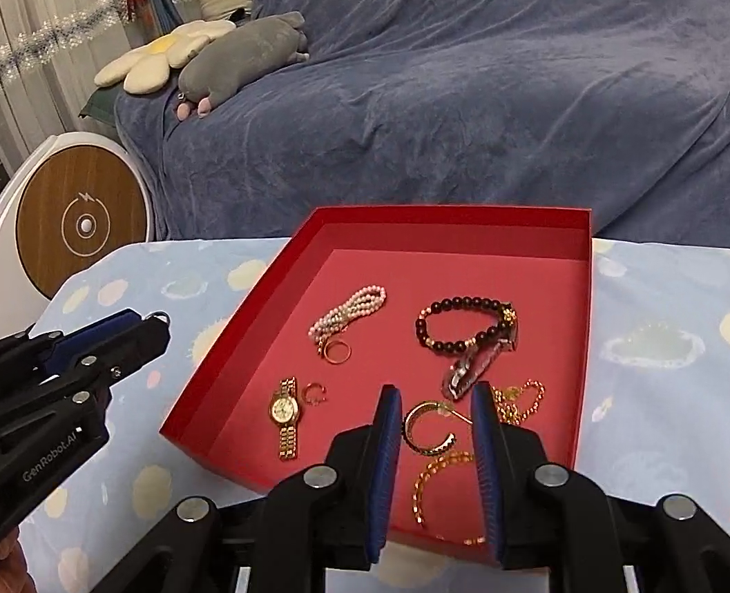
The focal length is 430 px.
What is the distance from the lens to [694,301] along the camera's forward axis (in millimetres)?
241

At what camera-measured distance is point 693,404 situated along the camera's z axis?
192mm

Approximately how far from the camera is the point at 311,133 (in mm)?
878

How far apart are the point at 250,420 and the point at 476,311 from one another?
0.608ft

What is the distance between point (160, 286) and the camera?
0.47m

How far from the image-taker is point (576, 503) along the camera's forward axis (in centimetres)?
6.5

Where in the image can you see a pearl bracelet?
(351, 310)

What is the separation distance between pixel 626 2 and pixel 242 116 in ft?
3.28

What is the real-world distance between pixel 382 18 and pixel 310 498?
1.28 metres

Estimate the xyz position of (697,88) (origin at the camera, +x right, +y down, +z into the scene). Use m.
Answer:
(0.570, -0.372, 0.509)

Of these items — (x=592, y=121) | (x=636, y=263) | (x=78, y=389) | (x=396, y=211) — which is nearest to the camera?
(x=78, y=389)

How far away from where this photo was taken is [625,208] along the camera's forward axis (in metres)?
0.65

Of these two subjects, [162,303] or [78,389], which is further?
[162,303]

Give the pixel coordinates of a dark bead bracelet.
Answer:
(462, 324)

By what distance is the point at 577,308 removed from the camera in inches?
10.80

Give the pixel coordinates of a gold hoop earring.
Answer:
[427,428]

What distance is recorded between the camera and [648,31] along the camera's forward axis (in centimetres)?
67.5

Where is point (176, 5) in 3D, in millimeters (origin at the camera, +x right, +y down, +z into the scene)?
(-869, -1208, 1377)

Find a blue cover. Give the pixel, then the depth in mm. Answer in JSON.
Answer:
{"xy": [538, 65], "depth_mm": 664}

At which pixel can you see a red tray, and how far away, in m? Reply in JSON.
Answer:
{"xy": [213, 369], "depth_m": 0.290}

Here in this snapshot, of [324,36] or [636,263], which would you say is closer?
[636,263]

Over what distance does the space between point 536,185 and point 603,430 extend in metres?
0.60

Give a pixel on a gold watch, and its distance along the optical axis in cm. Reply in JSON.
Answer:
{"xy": [286, 409], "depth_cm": 27.9}
